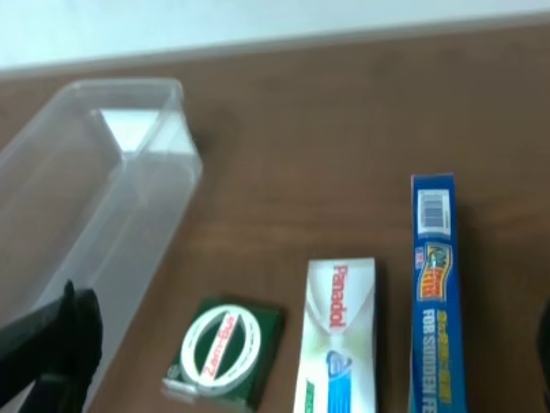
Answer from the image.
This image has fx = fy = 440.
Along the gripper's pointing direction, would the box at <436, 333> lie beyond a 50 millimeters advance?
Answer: Yes.
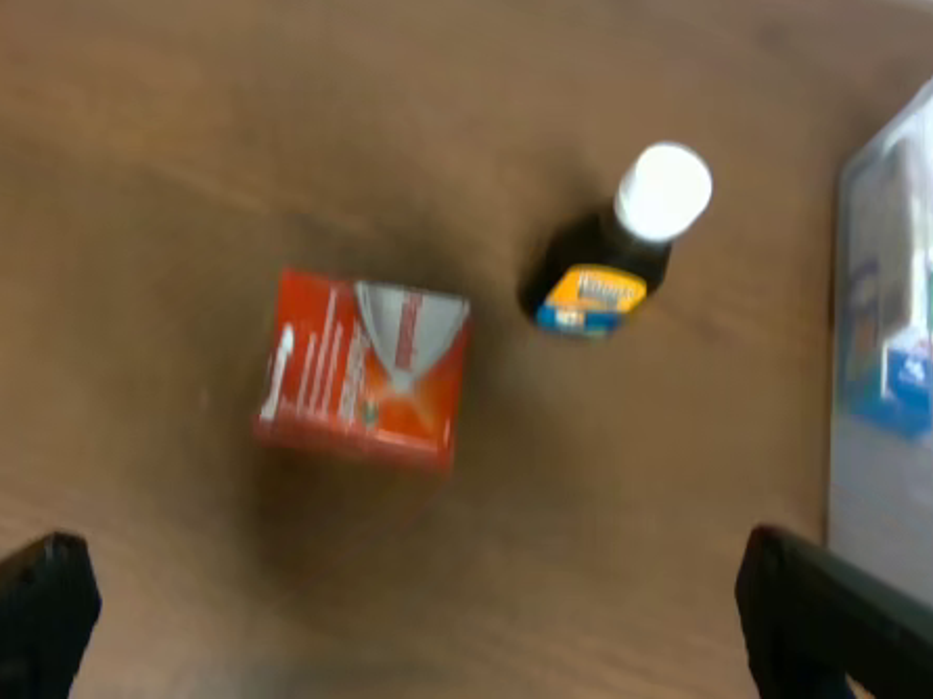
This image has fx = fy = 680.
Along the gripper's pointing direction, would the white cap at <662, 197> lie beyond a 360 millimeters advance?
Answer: No.
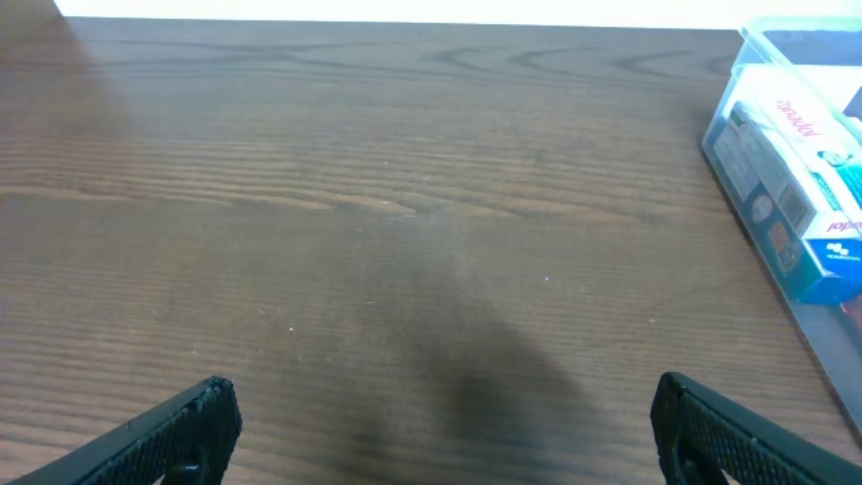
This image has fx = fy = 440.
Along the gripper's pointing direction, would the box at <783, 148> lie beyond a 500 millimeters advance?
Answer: No.
